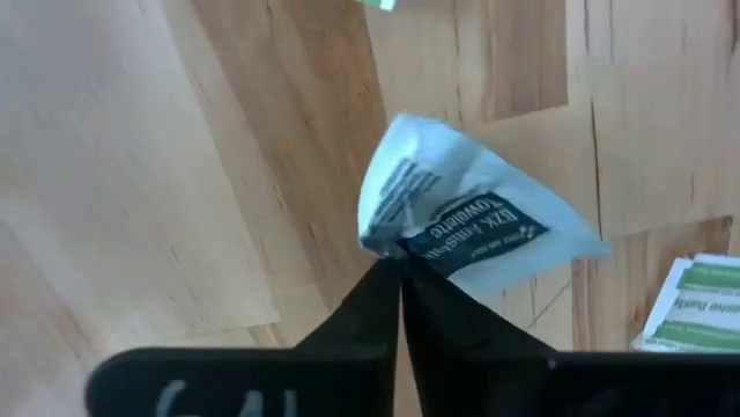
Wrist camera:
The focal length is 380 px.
If I crop a thin strip at a time from the right side, which of the green-and-white strip packet at pixel (692, 324) or the squarish white packet at pixel (456, 209) stays in the picture longer? the squarish white packet
Asked to hand over the left-hand one of the two as seen in the picture, which would you give, the squarish white packet at pixel (456, 209) or the green-and-white strip packet at pixel (692, 324)? the squarish white packet
